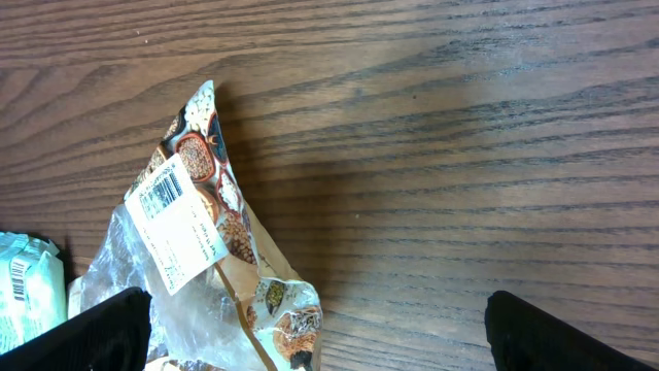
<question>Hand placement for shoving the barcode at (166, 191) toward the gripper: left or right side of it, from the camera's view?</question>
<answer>left</answer>
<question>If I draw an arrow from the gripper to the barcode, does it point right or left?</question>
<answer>left</answer>
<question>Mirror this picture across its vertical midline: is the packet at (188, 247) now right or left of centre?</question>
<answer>right</answer>
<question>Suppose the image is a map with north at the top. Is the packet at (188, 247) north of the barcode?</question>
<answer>no</answer>
